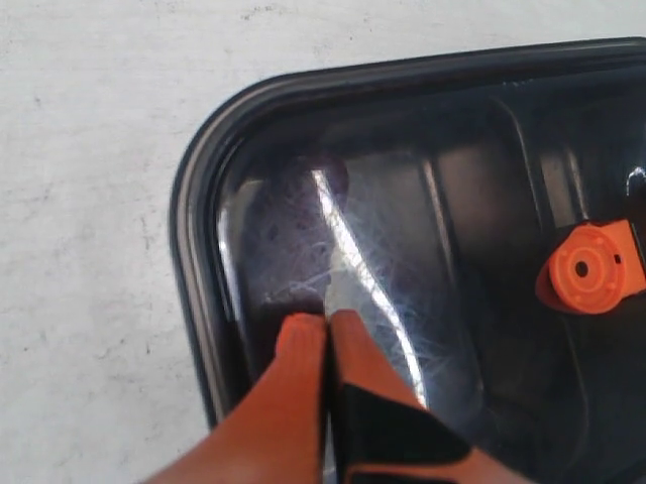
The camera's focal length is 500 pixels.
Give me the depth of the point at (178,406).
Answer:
About 16.6 centimeters
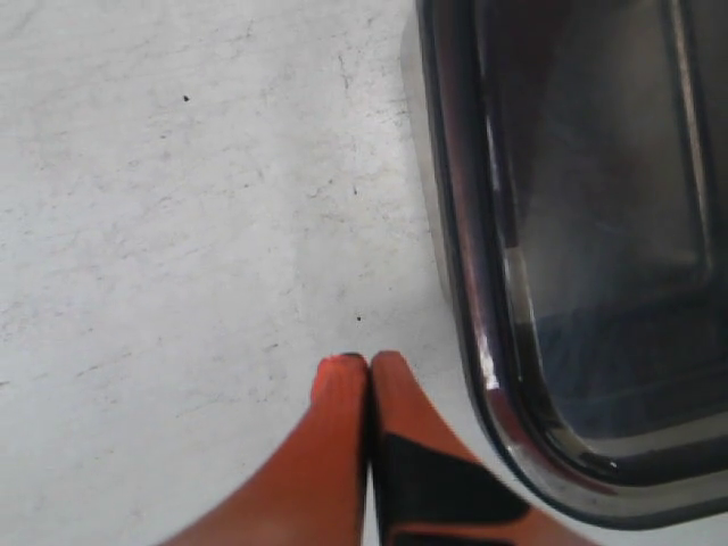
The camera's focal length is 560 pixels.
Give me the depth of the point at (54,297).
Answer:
About 17.2 centimeters
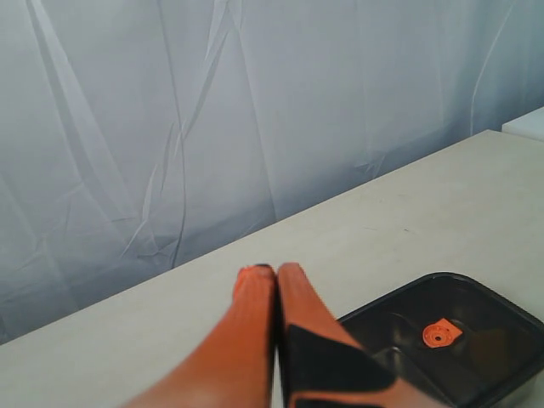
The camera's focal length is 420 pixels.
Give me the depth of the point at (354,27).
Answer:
About 79.7 centimeters
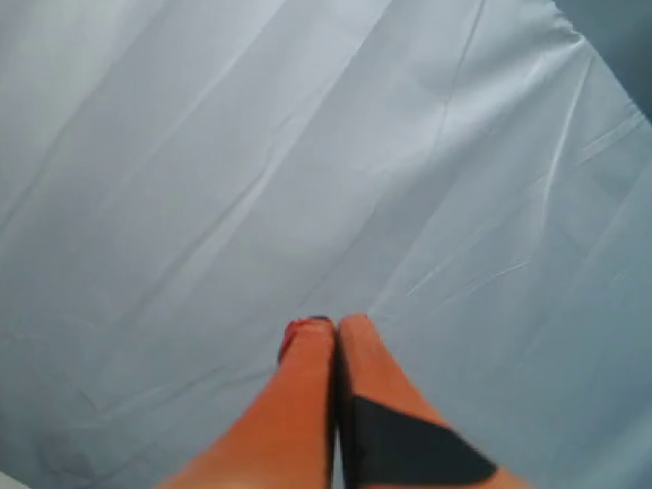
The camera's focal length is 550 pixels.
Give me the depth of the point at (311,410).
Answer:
About 8.2 centimeters
